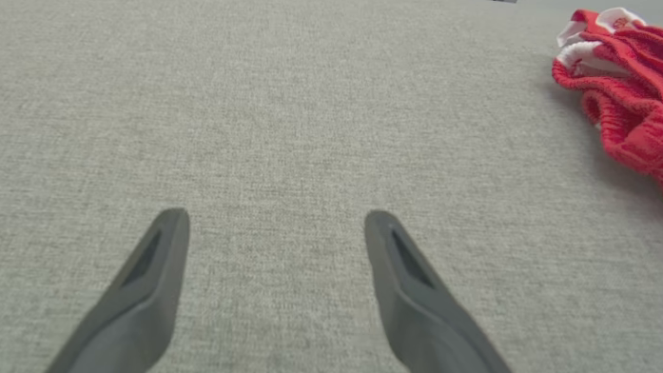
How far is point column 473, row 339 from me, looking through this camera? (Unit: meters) 0.073 meters
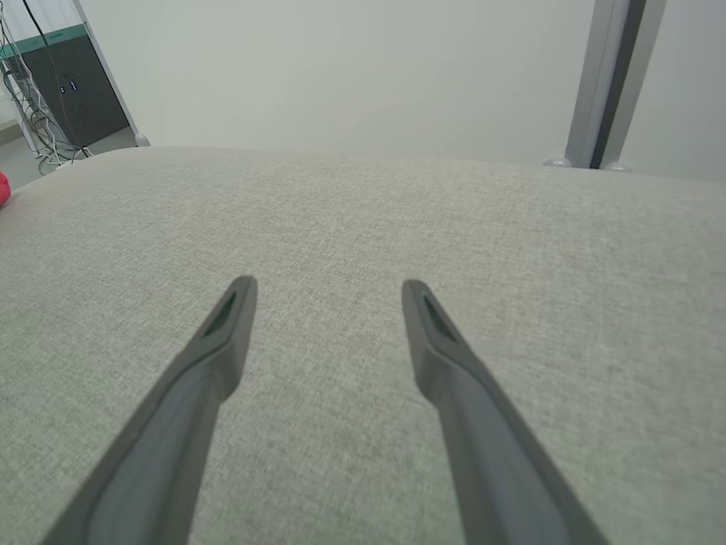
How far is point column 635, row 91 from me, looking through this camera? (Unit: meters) 0.449 meters
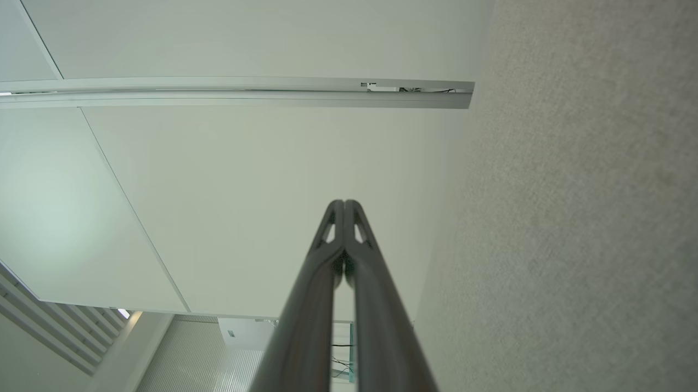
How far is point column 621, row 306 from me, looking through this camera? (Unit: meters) 0.132 meters
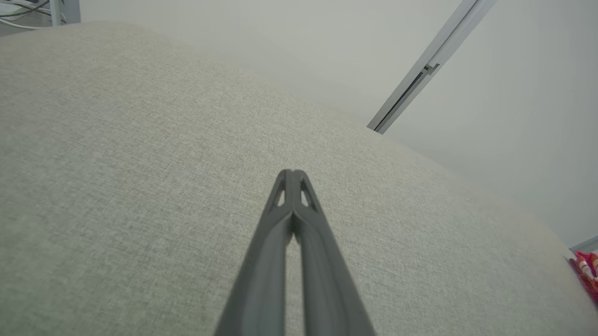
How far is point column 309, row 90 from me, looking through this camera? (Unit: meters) 0.699 meters
